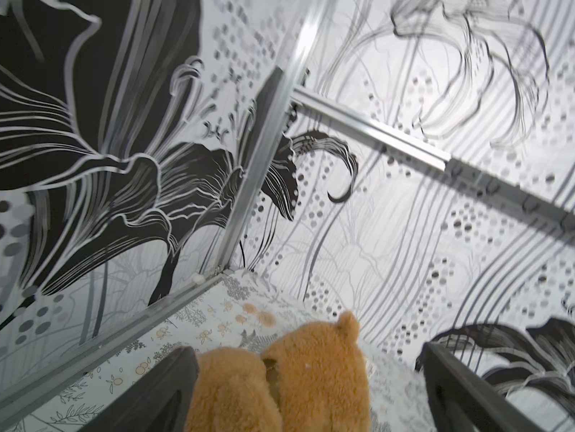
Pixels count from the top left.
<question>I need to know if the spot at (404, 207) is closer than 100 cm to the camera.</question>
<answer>Yes</answer>
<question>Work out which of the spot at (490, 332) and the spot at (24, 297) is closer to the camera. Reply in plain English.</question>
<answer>Out of the spot at (490, 332) and the spot at (24, 297), closest to the camera is the spot at (24, 297).</answer>
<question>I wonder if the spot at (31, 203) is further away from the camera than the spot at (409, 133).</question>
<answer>No</answer>
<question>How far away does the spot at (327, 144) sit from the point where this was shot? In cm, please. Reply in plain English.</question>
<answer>The range from the camera to the spot at (327, 144) is 55.3 cm.</answer>
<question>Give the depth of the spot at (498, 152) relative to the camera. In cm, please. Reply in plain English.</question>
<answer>The depth at the spot at (498, 152) is 44.7 cm.</answer>
